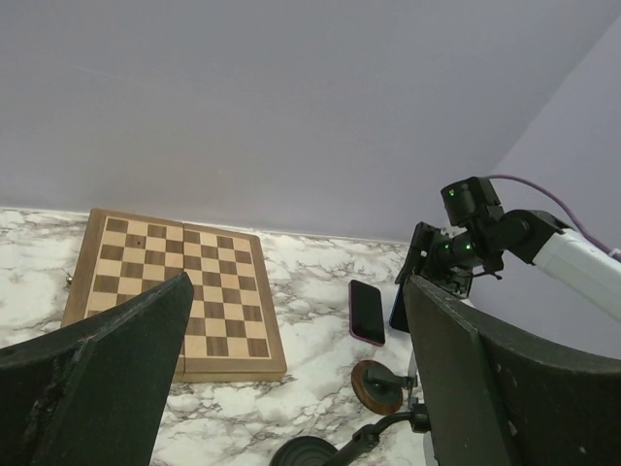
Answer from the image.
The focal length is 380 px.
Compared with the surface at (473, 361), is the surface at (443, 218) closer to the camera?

No

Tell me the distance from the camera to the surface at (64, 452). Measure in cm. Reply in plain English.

Somewhere near 7.5 centimeters.

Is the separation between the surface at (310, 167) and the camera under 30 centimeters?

No

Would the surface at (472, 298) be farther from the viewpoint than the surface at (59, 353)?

Yes

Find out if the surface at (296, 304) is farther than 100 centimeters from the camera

No

